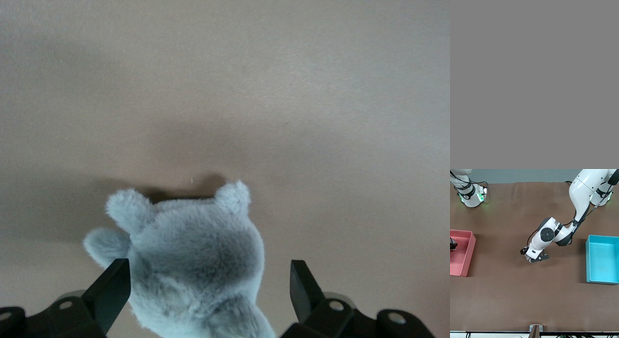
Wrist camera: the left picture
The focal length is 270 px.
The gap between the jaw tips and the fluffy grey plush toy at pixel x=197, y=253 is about 1.0 in.
